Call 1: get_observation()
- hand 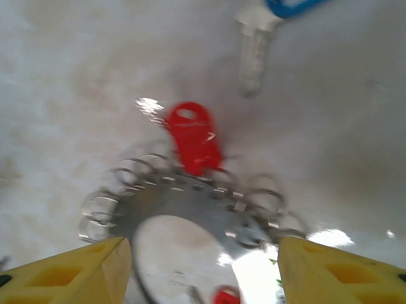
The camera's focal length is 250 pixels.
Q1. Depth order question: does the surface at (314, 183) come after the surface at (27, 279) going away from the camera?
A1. Yep

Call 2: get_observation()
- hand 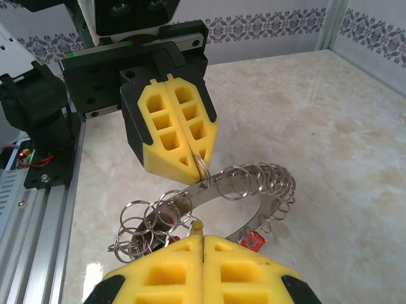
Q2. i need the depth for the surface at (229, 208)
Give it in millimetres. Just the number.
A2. 366

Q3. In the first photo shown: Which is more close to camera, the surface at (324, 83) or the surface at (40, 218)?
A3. surface at (324, 83)

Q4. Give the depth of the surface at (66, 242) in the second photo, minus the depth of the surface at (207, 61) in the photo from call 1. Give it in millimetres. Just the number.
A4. 203

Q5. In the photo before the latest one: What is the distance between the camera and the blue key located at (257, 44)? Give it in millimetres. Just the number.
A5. 117

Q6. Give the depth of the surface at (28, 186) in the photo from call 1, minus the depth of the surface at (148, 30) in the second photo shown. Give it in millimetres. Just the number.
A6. 76

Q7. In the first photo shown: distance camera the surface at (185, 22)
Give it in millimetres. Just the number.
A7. 132

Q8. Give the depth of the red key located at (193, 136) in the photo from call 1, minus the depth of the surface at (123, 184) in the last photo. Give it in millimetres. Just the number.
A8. -282

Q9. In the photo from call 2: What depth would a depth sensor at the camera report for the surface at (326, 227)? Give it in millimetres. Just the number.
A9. 340

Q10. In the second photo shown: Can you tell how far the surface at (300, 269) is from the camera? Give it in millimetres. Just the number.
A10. 301

